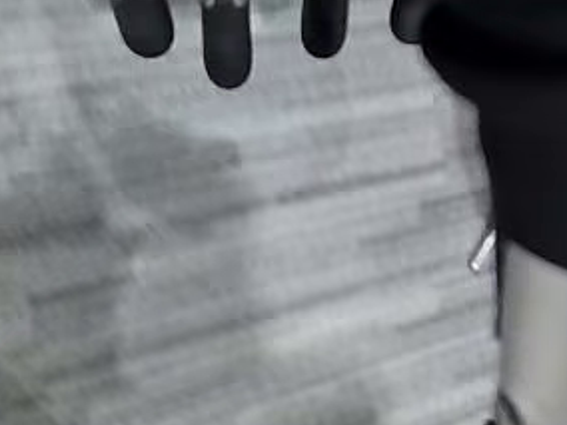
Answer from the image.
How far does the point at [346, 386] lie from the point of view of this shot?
0.665 meters

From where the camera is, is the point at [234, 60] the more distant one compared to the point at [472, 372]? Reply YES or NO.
NO

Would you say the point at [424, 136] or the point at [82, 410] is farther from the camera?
The point at [424, 136]

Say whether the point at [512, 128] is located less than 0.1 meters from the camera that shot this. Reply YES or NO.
YES

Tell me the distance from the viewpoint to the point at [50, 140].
0.551 meters

